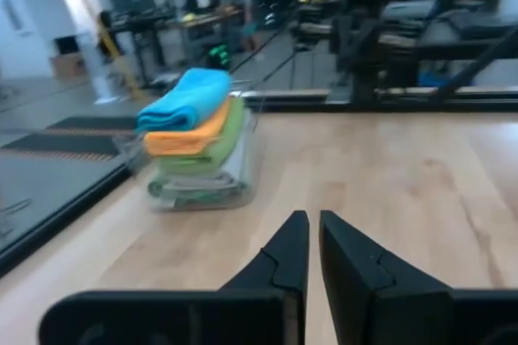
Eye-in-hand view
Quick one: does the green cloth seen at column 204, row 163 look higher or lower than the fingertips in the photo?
higher
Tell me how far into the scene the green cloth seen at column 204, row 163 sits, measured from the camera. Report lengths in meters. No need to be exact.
0.38 m
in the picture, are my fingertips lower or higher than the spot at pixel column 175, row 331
higher
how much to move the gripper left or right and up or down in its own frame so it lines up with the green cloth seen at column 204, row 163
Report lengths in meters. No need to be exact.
left: 0.11 m and down: 0.06 m
